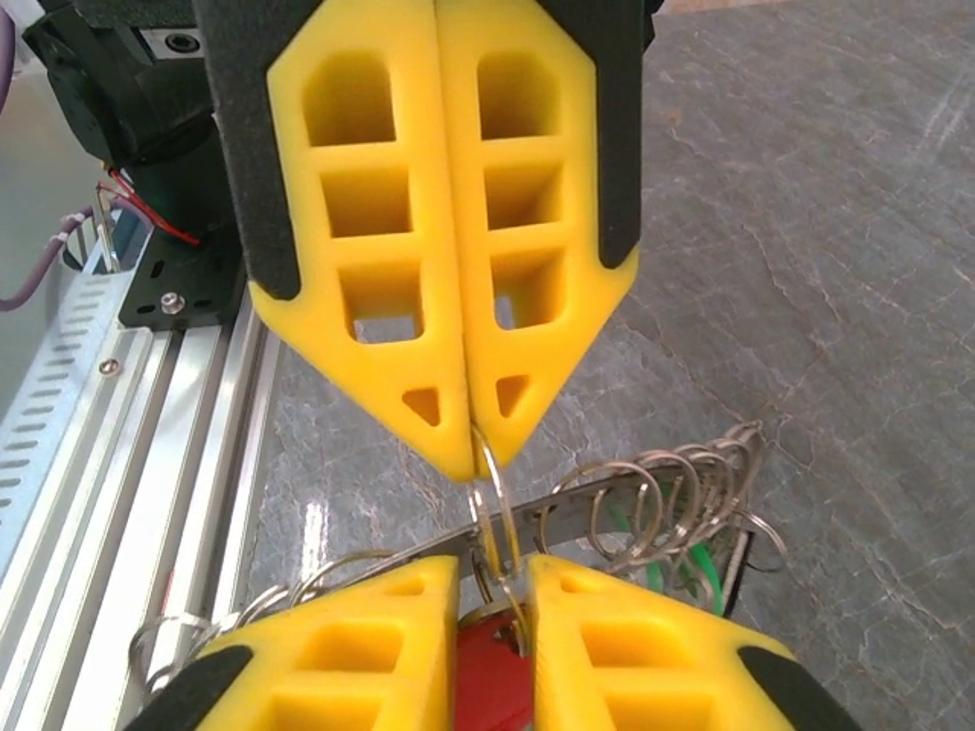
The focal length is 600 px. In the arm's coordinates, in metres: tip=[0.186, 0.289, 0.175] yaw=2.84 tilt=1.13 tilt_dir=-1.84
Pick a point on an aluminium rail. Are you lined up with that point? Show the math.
Aluminium rail: pixel (137, 442)
Spot straight below the gripper: (524, 726)
Gap right in the image ≈ -0.196 m
Gap up in the image ≈ 0.130 m
Image right, in the arm's axes = (cos(yaw), sin(yaw)) = (cos(2.84), sin(2.84)) = (-0.955, 0.297)
Image up, in the arm's axes = (-sin(yaw), cos(yaw)) = (-0.297, -0.955)
Move = gap right · image right + gap up · image up = -0.196 · (-0.955, 0.297) + 0.130 · (-0.297, -0.955) = (0.149, -0.182) m
Target = tip + move = (0.186, 0.289) + (0.149, -0.182) = (0.335, 0.107) m
Distance to move = √(0.149² + (-0.182)²) = 0.235 m
Lined up (within 0.02 m)? 0.235 ≥ 0.02, so no
